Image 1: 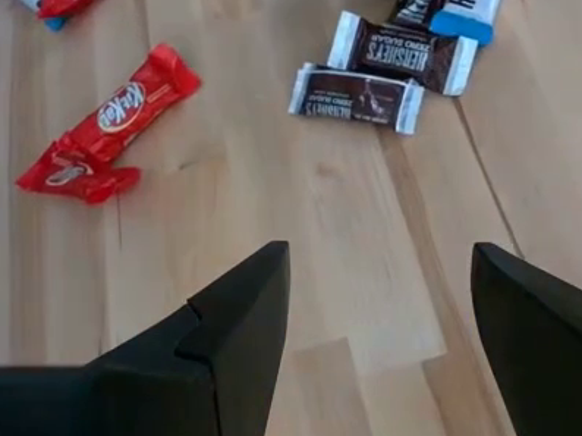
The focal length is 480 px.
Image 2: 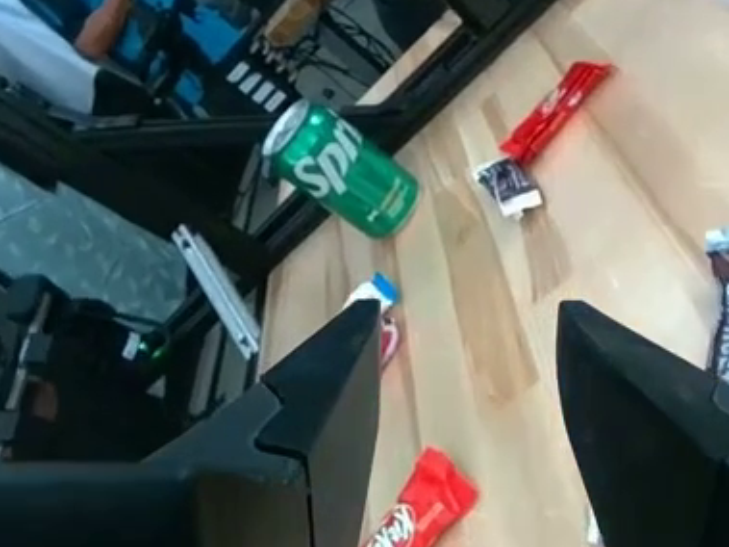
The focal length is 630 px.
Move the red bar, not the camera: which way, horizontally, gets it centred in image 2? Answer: Left.
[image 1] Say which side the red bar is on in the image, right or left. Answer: Left.
